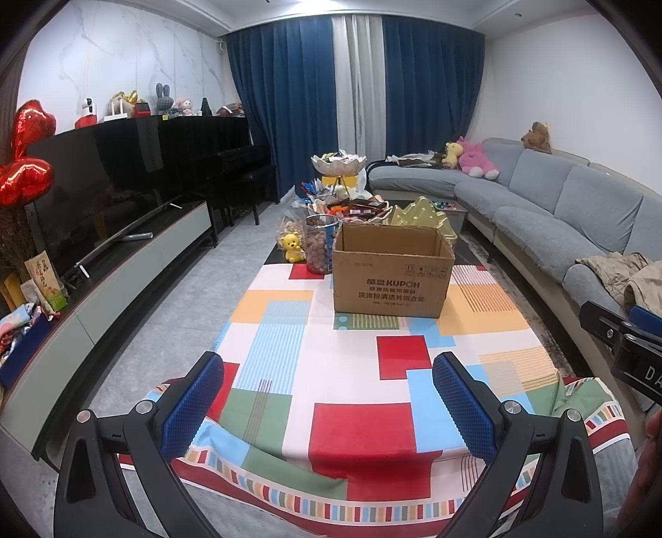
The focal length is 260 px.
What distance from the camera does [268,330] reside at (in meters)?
0.513

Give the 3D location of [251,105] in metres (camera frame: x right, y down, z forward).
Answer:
(-0.890, -2.045, 2.355)

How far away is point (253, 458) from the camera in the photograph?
0.874 feet

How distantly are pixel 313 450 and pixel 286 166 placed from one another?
2.885 metres

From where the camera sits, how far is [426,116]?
2.317 meters

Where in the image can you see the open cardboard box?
(392, 273)

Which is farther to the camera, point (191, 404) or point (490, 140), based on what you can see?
point (490, 140)

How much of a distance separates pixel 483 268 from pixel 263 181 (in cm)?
224.4

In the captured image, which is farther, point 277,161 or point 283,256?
point 277,161

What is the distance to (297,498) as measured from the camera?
248 mm

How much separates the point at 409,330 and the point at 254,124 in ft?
9.799

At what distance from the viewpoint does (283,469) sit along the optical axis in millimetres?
273

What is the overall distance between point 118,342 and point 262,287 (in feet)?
3.284

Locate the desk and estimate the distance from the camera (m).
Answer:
[356, 372], 0.415 m

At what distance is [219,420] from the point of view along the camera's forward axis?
335 mm

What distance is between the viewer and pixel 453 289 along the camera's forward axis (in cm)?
59.9

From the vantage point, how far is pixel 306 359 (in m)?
0.447

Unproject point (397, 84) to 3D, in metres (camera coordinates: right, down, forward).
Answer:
(0.771, -2.193, 2.129)

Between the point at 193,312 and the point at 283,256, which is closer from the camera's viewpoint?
the point at 283,256
